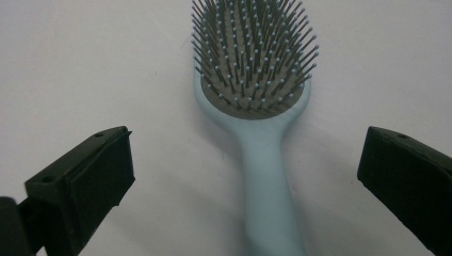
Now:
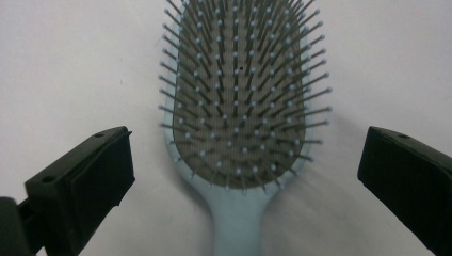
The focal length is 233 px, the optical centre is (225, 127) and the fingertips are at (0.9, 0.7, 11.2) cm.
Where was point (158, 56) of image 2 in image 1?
[184, 54]
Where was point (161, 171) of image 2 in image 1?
[192, 130]
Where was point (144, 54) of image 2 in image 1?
[172, 54]
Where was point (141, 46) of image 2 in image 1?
[170, 49]
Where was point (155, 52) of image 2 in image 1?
[181, 52]
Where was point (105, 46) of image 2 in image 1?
[142, 52]
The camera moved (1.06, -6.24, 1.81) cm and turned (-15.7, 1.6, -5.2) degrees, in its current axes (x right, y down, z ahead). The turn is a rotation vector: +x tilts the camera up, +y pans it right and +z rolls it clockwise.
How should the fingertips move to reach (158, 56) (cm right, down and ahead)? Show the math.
In image 1: (184, 54)
Lens distortion: small
With the camera's turn undone = (184, 54) rotated by (15.7, -1.6, 5.2) degrees = (182, -30)
Shift in y = -30 - 56 = -86 px
Pixels from centre = -30 - 127 = -157 px
Depth = (focal length * move down - pixels from centre * move ahead) / shift = (233 * (-6.24) - (-157) * 1.81) / (-86) = (-1453.92 - (-284.17)) / (-86) = -1169.75 / (-86) = 13.6 cm
Right of the camera = (x - centre x) * depth / focal length = (158 - 225) * 13.6 / 233 = -3.9 cm
Down from the camera = (y - centre y) * depth / focal length = (56 - 127) * 13.6 / 233 = -4.1 cm
Offset = (right, down, depth) - fingertips = (-3.9, -4.1, 13.6) - (0.9, 0.7, 11.2) = (-4.8, -4.8, 2.4) cm
If I closed now, would that point be between the fingertips? no
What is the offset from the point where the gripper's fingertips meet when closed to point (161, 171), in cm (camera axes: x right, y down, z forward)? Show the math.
In image 1: (192, 130)
Lens distortion: small
With the camera's turn undone = (192, 130) rotated by (15.7, -1.6, 5.2) degrees = (187, 61)
Shift in y = 61 - 171 = -110 px
Pixels from centre = 61 - 127 = -66 px
Depth = (focal length * move down - pixels from centre * move ahead) / shift = (233 * (-6.24) - (-66) * 1.81) / (-110) = (-1453.92 - (-119.46)) / (-110) = -1334.46 / (-110) = 12.1 cm
Right of the camera = (x - centre x) * depth / focal length = (161 - 225) * 12.1 / 233 = -3.3 cm
Down from the camera = (y - centre y) * depth / focal length = (171 - 127) * 12.1 / 233 = 2.3 cm
Offset = (right, down, depth) - fingertips = (-3.3, 2.3, 12.1) - (0.9, 0.7, 11.2) = (-4.2, 1.6, 0.9) cm
If I closed now, would that point be between the fingertips? no
